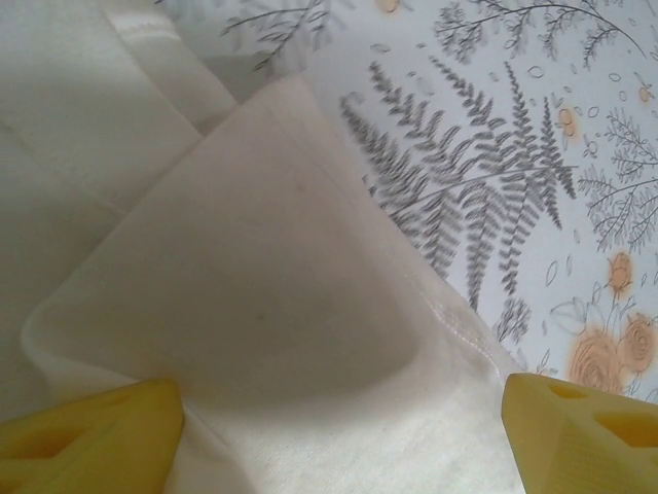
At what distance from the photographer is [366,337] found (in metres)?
0.118

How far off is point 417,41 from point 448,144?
0.040m

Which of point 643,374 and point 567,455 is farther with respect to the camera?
point 643,374

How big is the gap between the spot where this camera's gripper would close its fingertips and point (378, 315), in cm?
3.3

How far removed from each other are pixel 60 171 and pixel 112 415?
0.058 m

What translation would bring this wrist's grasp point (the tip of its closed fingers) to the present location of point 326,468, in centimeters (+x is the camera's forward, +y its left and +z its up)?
(1.7, 0.4, -2.7)

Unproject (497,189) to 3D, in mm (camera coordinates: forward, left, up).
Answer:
(164, -68, 24)

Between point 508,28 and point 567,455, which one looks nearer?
point 567,455

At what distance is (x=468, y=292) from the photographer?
0.153 m

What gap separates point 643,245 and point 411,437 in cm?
17.8

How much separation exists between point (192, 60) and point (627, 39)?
24.1 centimetres

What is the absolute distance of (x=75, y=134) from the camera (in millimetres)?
96

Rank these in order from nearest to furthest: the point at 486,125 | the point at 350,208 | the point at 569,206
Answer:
the point at 350,208 → the point at 486,125 → the point at 569,206

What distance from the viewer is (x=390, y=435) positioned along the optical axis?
0.121 metres

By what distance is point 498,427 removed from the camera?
5.66 inches

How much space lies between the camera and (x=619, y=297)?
20.0 centimetres

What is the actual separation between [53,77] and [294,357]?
0.092 m

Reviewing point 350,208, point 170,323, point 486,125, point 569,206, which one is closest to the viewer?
point 170,323

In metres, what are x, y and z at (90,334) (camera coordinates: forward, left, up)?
(0.089, 0.054, -0.019)

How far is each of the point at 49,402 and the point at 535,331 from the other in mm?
169

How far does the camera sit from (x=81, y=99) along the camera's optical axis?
9.8cm

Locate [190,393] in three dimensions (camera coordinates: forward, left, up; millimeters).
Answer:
(98, 35, -36)

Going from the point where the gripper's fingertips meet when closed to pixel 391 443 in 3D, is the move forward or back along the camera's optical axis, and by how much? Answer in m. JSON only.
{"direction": "forward", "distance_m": 0.028}

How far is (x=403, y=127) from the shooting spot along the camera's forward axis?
145 millimetres

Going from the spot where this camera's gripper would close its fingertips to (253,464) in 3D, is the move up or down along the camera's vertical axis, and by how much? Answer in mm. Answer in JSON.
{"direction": "down", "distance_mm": 21}

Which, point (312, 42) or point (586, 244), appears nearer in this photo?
point (312, 42)

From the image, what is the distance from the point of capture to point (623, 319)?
0.656ft
